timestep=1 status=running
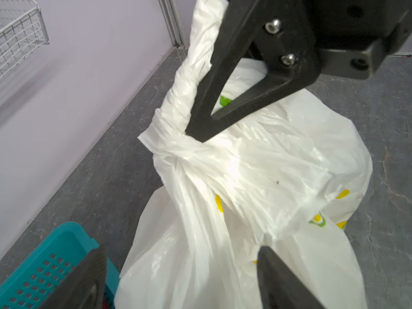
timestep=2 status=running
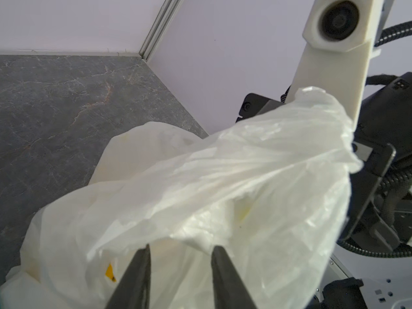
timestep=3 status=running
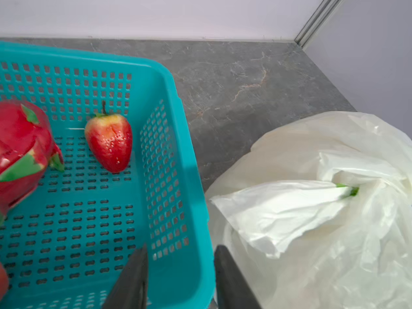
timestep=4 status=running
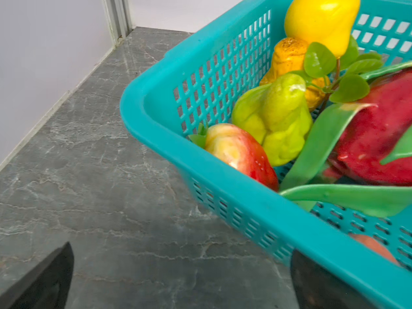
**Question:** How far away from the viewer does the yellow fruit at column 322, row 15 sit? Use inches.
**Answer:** Approximately 6.8 inches.

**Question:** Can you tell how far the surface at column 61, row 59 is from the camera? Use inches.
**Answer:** Approximately 12.0 inches.

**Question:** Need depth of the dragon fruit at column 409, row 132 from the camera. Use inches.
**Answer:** Approximately 5.8 inches.

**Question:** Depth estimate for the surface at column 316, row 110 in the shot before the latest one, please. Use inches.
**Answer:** Approximately 22.5 inches.

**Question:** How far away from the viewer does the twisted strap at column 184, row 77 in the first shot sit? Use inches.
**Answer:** Approximately 4.1 inches.

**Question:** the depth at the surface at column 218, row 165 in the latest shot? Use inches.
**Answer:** Approximately 4.1 inches.

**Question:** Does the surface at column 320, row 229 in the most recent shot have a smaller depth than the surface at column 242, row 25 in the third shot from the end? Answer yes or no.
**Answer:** Yes.

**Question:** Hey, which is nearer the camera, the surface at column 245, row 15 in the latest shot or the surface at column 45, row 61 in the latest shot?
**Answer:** The surface at column 245, row 15 in the latest shot.

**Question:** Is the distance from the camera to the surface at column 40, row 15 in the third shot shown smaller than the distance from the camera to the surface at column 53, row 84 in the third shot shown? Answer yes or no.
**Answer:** No.

